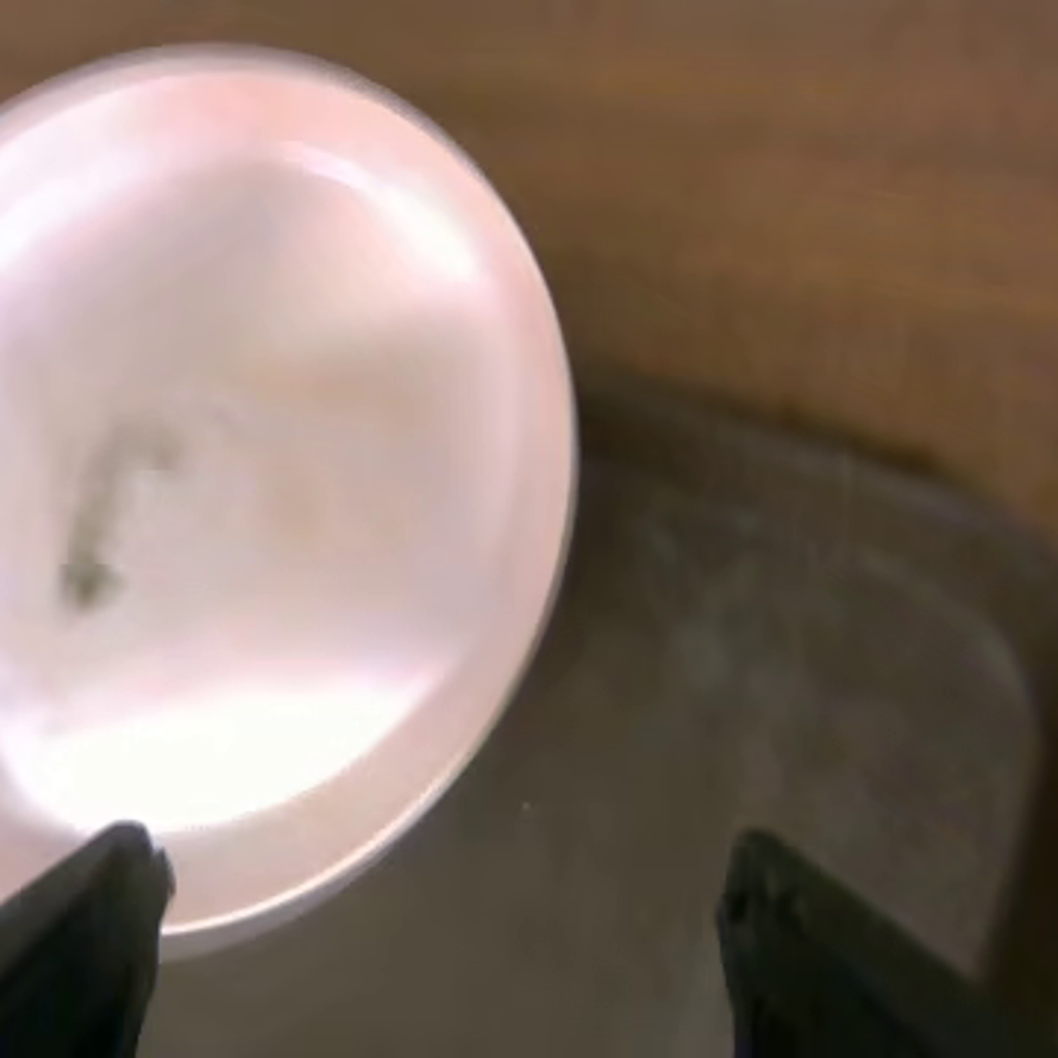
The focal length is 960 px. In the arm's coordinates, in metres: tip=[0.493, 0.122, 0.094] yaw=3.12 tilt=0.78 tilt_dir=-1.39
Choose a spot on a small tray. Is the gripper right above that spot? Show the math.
Small tray: pixel (839, 674)
Spot straight below the gripper: (534, 864)
Error right in the image ≈ 0.063 m
Error up in the image ≈ 0.036 m
Image right, in the arm's axes = (cos(yaw), sin(yaw)) = (cos(3.12), sin(3.12)) = (-1.000, 0.022)
Image up, in the arm's axes = (-sin(yaw), cos(yaw)) = (-0.022, -1.000)
Move = error right × image right + error up × image up = 0.063 × (-1.000, 0.022) + 0.036 × (-0.022, -1.000) = (-0.064, -0.035) m
Goal = tip + move = (0.493, 0.122) + (-0.064, -0.035) = (0.429, 0.087) m
Length of the move = √((-0.064)² + (-0.035)²) = 0.073 m
Lined up (within 0.02 m)? 0.073 ≥ 0.02, so no
